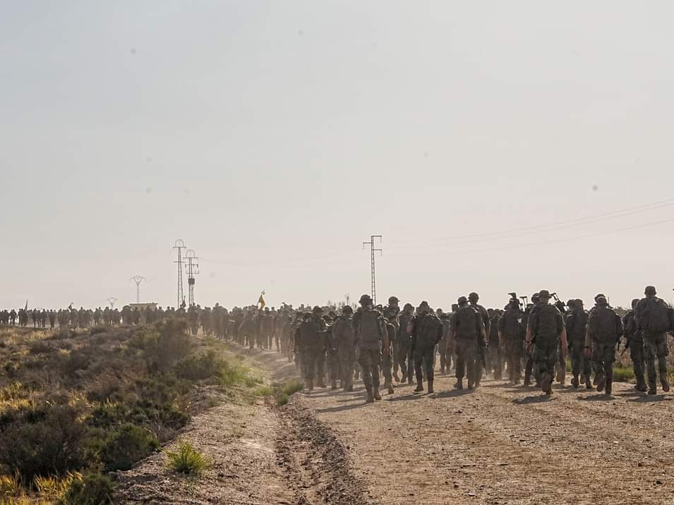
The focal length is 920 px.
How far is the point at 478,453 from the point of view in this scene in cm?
1287

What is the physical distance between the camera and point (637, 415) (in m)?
15.8

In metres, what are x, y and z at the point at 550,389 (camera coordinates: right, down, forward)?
(4.60, 2.96, 19.74)

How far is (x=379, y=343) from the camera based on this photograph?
70.4 ft

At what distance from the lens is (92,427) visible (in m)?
17.8

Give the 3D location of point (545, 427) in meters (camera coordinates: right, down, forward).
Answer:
(3.35, 2.83, 14.74)

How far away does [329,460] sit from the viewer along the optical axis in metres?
13.8

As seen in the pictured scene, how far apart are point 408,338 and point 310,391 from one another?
324 cm

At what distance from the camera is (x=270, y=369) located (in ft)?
128

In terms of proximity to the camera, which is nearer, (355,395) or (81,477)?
(81,477)

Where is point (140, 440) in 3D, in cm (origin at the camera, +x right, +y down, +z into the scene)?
(-323, 309, 1504)

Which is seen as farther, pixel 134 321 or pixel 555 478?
pixel 134 321

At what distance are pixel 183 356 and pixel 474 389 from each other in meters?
20.7

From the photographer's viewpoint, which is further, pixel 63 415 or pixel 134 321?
pixel 134 321

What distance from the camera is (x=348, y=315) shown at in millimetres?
25047

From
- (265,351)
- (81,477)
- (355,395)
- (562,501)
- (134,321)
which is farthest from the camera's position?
(134,321)

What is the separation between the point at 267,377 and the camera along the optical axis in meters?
33.7

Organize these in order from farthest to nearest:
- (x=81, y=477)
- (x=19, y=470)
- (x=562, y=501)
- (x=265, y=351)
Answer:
(x=265, y=351) → (x=19, y=470) → (x=81, y=477) → (x=562, y=501)

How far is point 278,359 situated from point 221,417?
24556 millimetres

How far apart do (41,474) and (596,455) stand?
29.8 feet

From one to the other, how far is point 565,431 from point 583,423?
866mm

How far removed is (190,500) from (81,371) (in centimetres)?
2660

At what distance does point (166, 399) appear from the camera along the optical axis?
21917 mm
